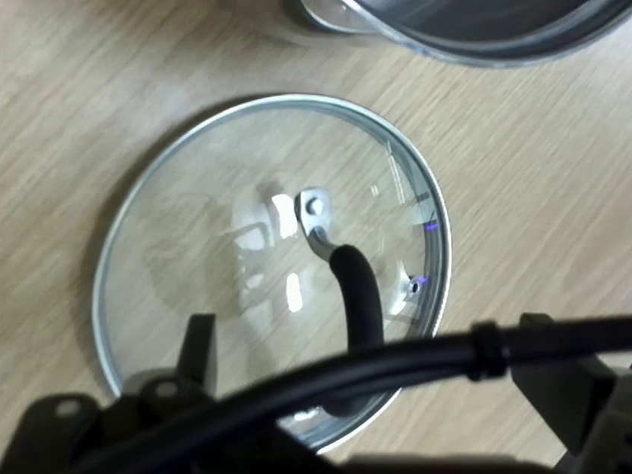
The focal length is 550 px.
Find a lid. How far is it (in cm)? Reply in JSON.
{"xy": [207, 251], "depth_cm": 23.1}
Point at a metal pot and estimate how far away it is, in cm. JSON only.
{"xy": [478, 32], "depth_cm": 14.8}
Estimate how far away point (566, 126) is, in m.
0.290
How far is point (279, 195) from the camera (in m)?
0.237
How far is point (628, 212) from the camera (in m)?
0.330
